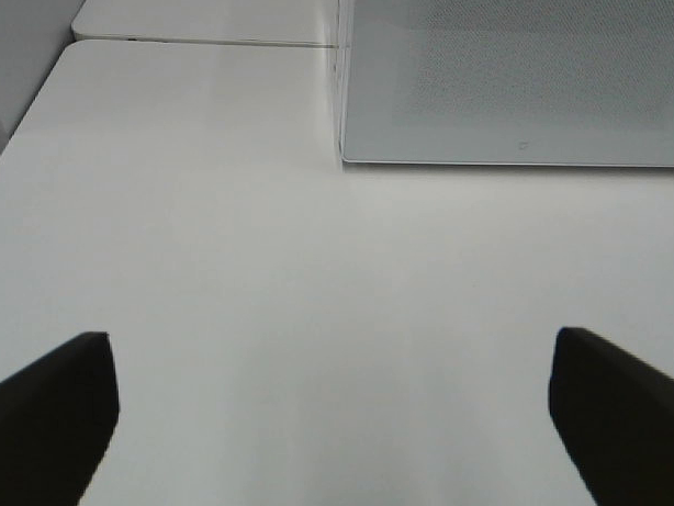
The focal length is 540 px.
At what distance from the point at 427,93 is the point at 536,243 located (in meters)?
0.160

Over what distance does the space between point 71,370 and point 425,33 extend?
385mm

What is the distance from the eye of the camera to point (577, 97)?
46.0 cm

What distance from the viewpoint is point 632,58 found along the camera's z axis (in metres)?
0.432

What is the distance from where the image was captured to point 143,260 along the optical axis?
0.452 meters

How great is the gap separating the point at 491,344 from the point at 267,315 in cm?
17.1

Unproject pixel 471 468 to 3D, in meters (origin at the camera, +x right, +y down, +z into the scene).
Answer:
(0.085, 0.136, 0.354)

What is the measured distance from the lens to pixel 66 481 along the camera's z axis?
0.333 feet

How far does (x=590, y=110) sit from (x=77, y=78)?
1.774 ft

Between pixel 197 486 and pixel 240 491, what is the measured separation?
27mm

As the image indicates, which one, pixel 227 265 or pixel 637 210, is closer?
pixel 227 265

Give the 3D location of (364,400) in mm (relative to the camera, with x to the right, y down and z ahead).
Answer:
(19, 101, 380)

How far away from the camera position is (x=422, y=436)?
0.366 meters

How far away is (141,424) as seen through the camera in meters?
0.366

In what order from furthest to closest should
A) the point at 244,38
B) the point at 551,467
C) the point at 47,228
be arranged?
the point at 244,38 > the point at 47,228 > the point at 551,467

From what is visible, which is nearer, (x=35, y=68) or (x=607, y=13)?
(x=607, y=13)

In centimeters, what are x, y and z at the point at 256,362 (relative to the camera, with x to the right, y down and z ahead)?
(-5.8, 7.9, 39.6)

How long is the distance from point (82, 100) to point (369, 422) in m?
0.463

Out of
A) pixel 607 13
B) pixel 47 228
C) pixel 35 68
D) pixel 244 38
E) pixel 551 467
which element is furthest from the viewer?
pixel 244 38

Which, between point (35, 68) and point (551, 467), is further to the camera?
point (35, 68)

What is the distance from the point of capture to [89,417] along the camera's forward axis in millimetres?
109

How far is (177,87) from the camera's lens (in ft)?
1.995

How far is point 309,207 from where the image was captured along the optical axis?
1.623 ft
